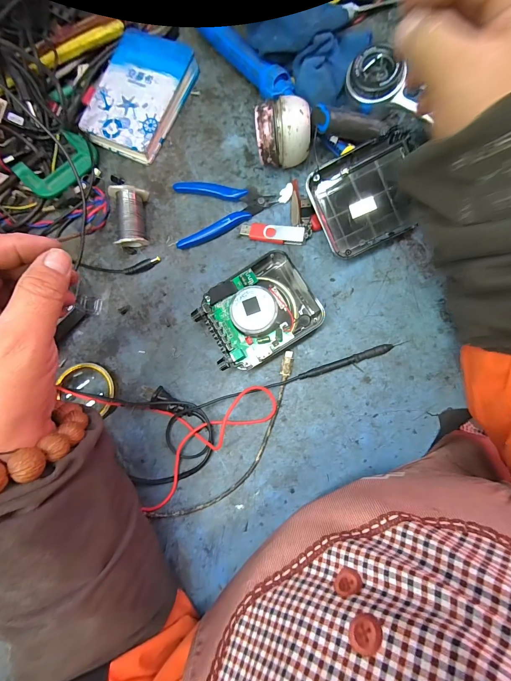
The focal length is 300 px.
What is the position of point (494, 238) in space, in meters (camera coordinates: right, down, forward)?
(0.165, -0.070, 0.206)

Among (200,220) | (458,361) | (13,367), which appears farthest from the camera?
(200,220)

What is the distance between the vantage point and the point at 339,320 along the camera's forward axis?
325 millimetres

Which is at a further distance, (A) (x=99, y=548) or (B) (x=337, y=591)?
(A) (x=99, y=548)

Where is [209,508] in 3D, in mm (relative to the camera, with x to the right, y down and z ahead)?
(-49, 179, 318)

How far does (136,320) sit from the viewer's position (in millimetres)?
359

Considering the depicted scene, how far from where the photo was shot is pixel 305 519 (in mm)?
228

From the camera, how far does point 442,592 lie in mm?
148

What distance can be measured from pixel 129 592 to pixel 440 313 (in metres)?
0.376

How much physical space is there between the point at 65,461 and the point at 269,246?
278 mm

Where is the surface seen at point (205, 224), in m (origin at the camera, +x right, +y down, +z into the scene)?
(-0.060, -0.140, 0.361)

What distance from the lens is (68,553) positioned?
0.646 feet

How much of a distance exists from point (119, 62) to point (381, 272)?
1.356ft

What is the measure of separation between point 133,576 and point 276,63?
0.527m

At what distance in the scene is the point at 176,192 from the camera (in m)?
0.368

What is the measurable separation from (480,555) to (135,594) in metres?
0.247

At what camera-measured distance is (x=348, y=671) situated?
0.140m

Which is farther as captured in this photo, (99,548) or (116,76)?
(116,76)

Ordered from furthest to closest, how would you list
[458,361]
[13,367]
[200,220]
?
[200,220] → [458,361] → [13,367]

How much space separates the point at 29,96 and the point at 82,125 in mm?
81

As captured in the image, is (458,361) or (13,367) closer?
(13,367)

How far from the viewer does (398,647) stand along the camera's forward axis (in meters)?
0.136

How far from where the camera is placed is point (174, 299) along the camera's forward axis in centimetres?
35.6
